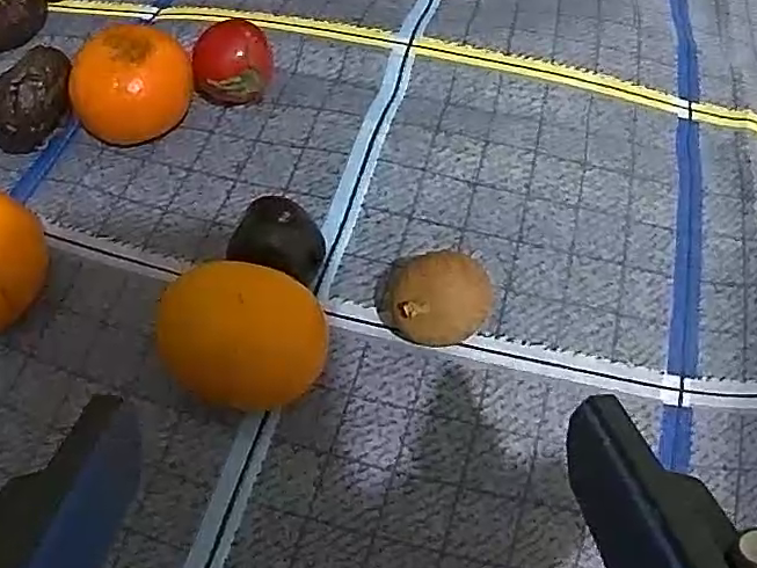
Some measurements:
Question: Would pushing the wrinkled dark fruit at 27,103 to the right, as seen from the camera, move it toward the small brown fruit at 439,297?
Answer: yes

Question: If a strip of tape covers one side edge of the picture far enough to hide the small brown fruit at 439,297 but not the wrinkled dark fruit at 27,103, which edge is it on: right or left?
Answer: right

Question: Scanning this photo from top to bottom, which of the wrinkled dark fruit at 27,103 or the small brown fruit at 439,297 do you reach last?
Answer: the small brown fruit

